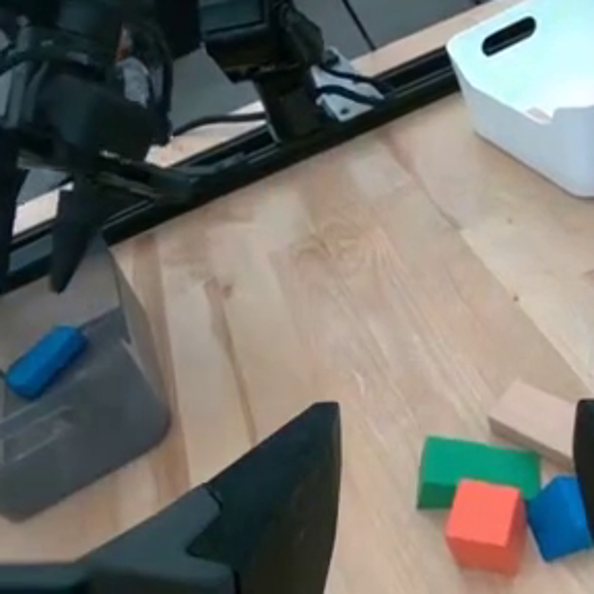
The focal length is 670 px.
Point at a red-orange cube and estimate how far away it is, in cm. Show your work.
Position in the image: (485, 518)
Endpoints: (478, 567), (495, 486)
Apparent size = sqrt((495 - 478)**2 + (567 - 486)**2) = 83 px
True size ~ 3.8 cm
Depth = focal length * true size / apparent size = 670 * 3.8 / 83 = 30.7 cm
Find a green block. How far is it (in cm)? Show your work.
Position in the image: (458, 460)
Endpoints: (419, 472), (539, 472)
Apparent size = 539 - 419 = 120 px
True size ~ 6.1 cm
Depth = focal length * true size / apparent size = 670 * 6.1 / 120 = 34.1 cm
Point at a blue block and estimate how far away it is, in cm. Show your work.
Position in the image: (559, 524)
Endpoints: (548, 485), (567, 553)
Apparent size = sqrt((567 - 548)**2 + (553 - 485)**2) = 71 px
True size ~ 3.1 cm
Depth = focal length * true size / apparent size = 670 * 3.1 / 71 = 29.3 cm
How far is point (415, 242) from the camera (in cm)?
51.2
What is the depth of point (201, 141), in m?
0.747
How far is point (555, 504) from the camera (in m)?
0.310
